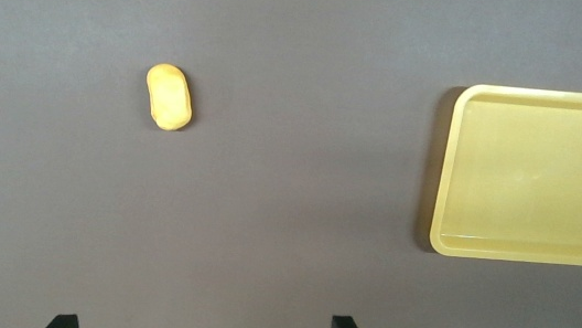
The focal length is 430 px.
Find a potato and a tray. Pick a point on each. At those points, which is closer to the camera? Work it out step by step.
Potato: at (169, 96), depth ≈ 59.0 cm
Tray: at (516, 172), depth ≈ 66.1 cm
Depths: 59.0 < 66.1
Closer: potato
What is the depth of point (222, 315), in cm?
71.7
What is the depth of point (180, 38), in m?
0.623
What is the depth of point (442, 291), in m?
0.701
